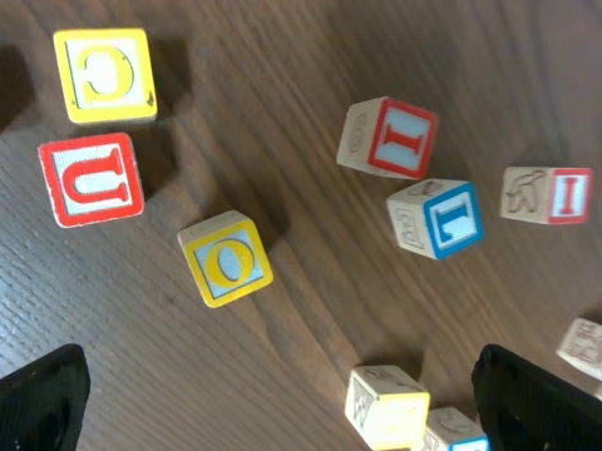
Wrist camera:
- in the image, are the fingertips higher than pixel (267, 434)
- Yes.
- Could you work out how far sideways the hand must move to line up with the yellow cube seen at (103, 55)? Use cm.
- Looks like 5.9 cm left.
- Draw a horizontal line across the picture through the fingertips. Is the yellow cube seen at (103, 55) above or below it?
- In the picture, the yellow cube seen at (103, 55) is above the fingertips.
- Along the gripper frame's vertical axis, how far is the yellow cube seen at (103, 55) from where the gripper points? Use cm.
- It's 6.4 cm up.
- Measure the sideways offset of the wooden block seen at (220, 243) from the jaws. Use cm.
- Approximately 2.2 cm left.
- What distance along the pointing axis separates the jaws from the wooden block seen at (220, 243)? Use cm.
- Around 7.1 cm forward.
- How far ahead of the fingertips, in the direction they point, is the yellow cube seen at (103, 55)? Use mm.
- Around 80 mm forward.
